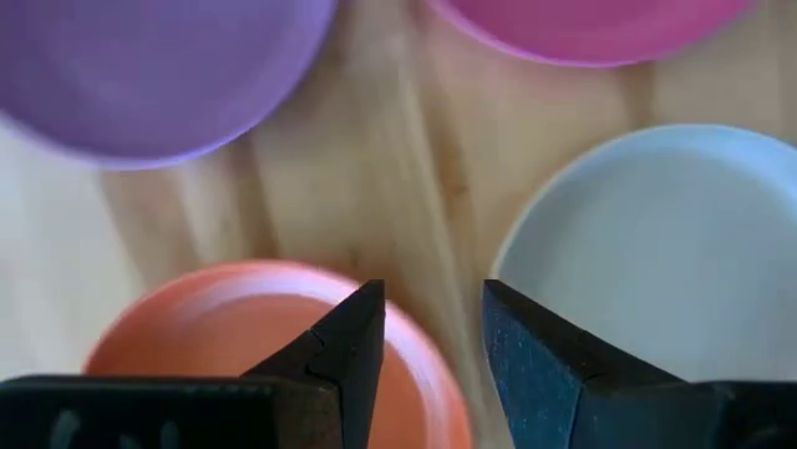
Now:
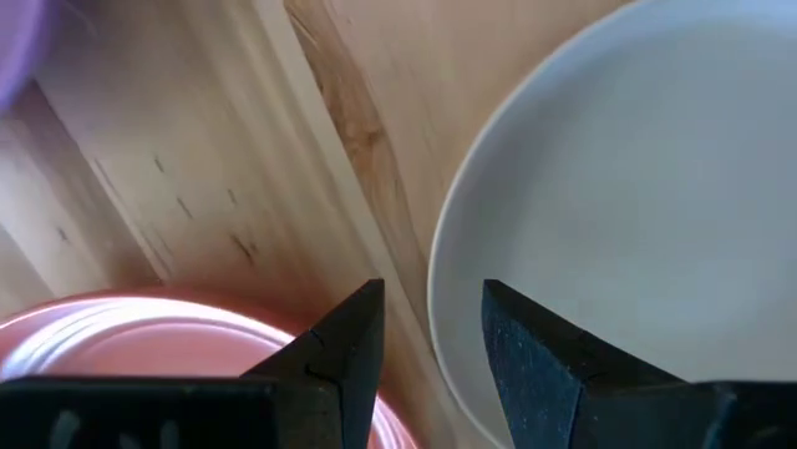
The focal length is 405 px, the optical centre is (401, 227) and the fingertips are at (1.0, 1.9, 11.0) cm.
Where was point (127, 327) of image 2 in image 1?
[254, 297]
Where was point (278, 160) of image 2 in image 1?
[393, 196]
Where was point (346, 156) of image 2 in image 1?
[440, 199]
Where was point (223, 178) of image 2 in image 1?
[351, 202]
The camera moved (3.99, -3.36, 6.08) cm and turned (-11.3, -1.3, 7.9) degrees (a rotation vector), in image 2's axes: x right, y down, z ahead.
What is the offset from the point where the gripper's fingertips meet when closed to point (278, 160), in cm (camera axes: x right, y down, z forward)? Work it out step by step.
Same point in image 1: (393, 196)
Lens distortion: small
Corrected for the turn = (393, 196) rotated by (11.3, 1.3, -7.9) degrees = (392, 114)
Disparity in x = 392 - 278 = 114 px
Pixels from centre = 392 - 401 = -9 px
Depth = (focal length · move right - pixels from centre · move ahead) / disparity = (405 · 3.99 - (-9) · 6.08) / 114 = (1615.95 - (-54.72)) / 114 = 1670.67 / 114 = 14.7 cm
Right of the camera = (x - centre x) · depth / focal length = (278 - 401) · 14.7 / 405 = -4.5 cm
Down from the camera = (y - centre y) · depth / focal length = (160 - 227) · 14.7 / 405 = -2.4 cm
Offset = (right, down, depth) - fingertips = (-4.5, -2.4, 14.7) - (1.0, 1.9, 11.0) = (-5.5, -4.3, 3.7) cm
If I closed now, would that point be between the fingertips? no
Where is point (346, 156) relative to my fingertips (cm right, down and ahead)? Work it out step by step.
Same point in image 1: (440, 199)
Lens distortion: small
Corrected for the turn = (440, 199) rotated by (11.3, 1.3, -7.9) degrees = (441, 111)
Disparity in x = 441 - 346 = 95 px
Pixels from centre = 441 - 401 = 40 px
Depth = (focal length · move right - pixels from centre · move ahead) / disparity = (405 · 3.99 - 40 · 6.08) / 95 = (1615.95 - 243.2) / 95 = 1372.75 / 95 = 14.4 cm
Right of the camera = (x - centre x) · depth / focal length = (346 - 401) · 14.4 / 405 = -2.0 cm
Down from the camera = (y - centre y) · depth / focal length = (156 - 227) · 14.4 / 405 = -2.5 cm
Offset = (right, down, depth) - fingertips = (-2.0, -2.5, 14.4) - (1.0, 1.9, 11.0) = (-3.0, -4.4, 3.4) cm
If I closed now, would that point be between the fingertips? no
